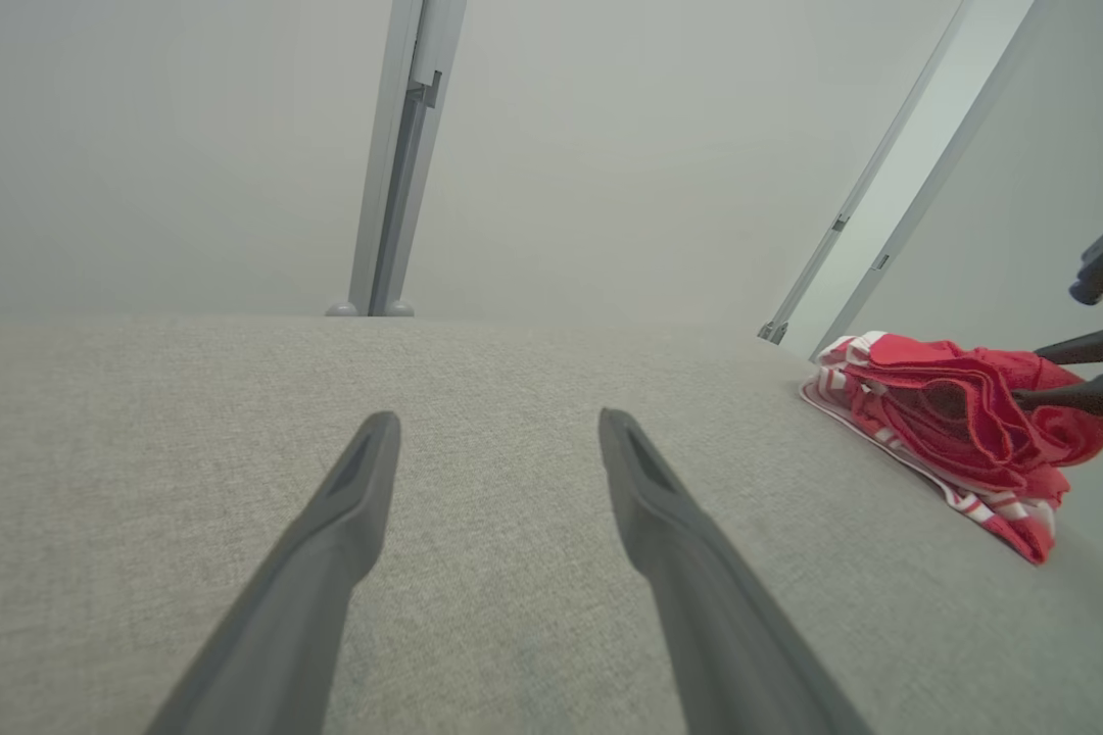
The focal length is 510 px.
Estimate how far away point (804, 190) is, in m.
0.963
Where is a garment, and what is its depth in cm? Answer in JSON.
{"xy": [913, 391], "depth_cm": 33.5}
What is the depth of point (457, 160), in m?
0.582
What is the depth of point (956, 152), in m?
0.960
